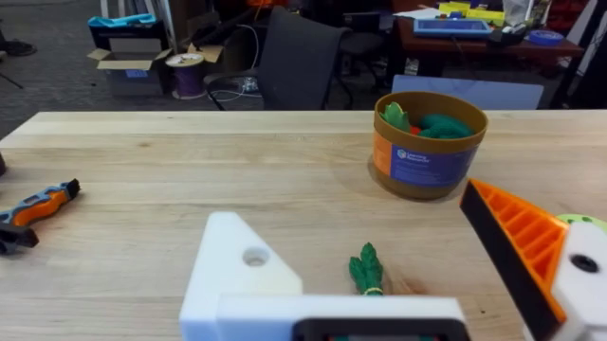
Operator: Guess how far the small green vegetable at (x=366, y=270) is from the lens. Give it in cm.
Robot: 33.3
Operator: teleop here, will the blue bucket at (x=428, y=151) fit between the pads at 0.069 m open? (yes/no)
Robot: no
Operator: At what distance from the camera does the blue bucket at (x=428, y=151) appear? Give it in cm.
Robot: 39.5
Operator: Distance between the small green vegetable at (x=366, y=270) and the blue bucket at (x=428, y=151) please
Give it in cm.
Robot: 15.8
